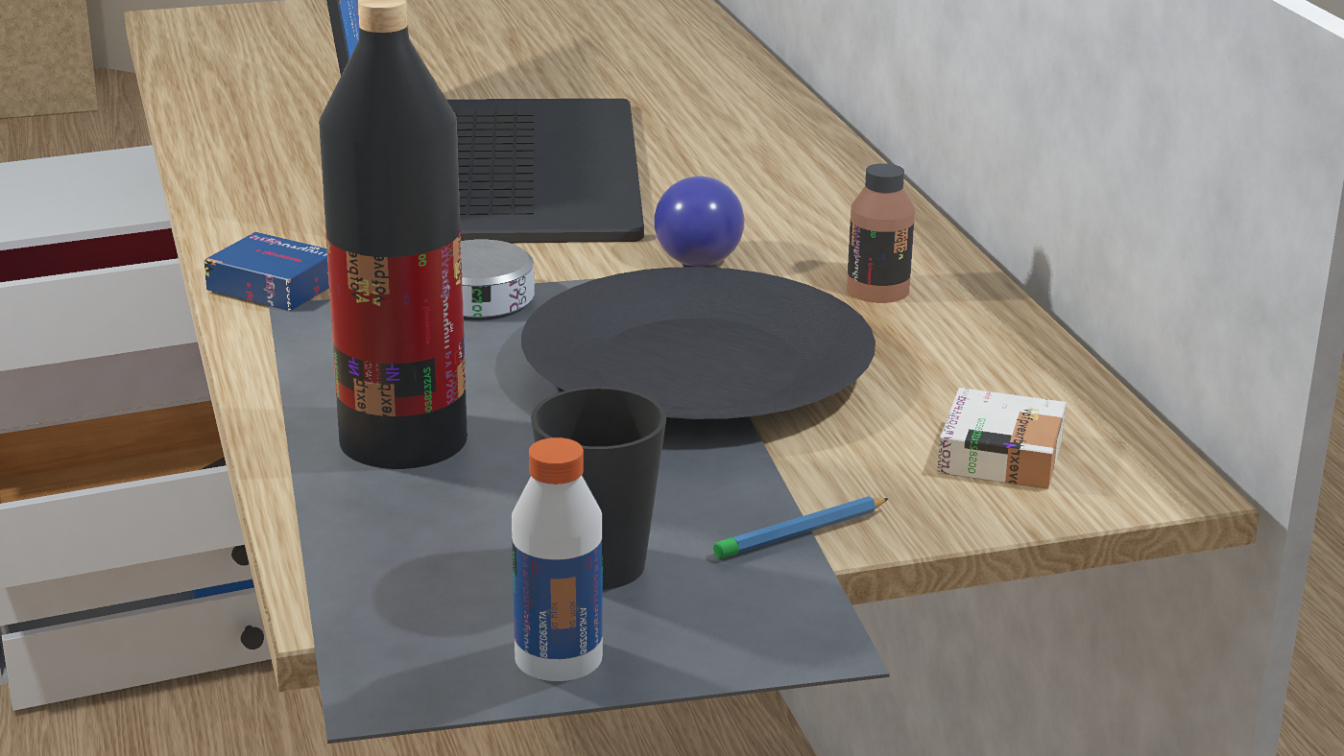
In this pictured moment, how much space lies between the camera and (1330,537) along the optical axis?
9.600 ft

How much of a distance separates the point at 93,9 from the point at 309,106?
104.50 inches

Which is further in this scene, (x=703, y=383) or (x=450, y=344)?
(x=703, y=383)

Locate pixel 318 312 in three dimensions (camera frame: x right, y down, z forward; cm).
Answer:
(-27.4, -5.1, 168.6)

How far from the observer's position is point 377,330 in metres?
1.417

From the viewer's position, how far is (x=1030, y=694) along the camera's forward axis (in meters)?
1.871

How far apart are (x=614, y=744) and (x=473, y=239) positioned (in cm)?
86.8

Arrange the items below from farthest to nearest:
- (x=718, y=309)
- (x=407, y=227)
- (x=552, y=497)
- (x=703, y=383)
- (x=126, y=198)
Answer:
(x=126, y=198), (x=718, y=309), (x=703, y=383), (x=407, y=227), (x=552, y=497)

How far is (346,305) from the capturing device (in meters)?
1.420

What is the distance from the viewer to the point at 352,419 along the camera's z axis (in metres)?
1.458

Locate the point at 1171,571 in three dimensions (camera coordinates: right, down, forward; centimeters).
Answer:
(36.7, 14.2, 159.6)

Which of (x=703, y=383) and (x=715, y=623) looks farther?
(x=703, y=383)

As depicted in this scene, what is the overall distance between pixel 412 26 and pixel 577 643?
126.2 cm

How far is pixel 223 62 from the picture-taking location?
2.235 m

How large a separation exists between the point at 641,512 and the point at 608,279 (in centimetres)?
41.2

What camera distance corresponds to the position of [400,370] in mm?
1430

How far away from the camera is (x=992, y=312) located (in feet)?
5.600
